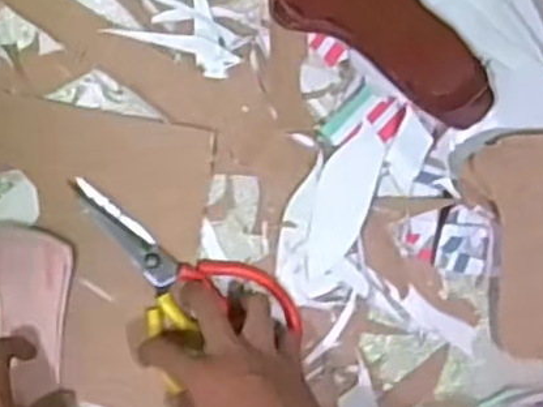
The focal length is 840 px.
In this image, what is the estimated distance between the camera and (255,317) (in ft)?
1.96

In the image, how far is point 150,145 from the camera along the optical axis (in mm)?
654

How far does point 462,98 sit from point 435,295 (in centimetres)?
15.6

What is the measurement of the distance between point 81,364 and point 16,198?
0.442 ft

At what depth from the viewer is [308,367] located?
2.153ft

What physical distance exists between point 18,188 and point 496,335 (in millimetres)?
388

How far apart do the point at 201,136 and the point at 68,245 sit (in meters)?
0.13

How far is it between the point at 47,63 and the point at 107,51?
4.7 centimetres

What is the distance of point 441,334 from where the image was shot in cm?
67.1

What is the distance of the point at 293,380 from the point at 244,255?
0.412 ft

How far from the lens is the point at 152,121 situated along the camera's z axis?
652mm

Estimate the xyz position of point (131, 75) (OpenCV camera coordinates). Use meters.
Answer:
(-0.110, -0.100, 0.650)

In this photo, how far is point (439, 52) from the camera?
0.65m

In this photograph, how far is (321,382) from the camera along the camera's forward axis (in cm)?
65.0

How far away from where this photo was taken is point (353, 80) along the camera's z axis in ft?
2.22

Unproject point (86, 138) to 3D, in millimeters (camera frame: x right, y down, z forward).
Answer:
(-146, -51, 655)

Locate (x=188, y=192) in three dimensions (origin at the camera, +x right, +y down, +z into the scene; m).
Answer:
(-0.065, -0.009, 0.653)

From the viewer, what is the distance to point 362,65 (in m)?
0.68
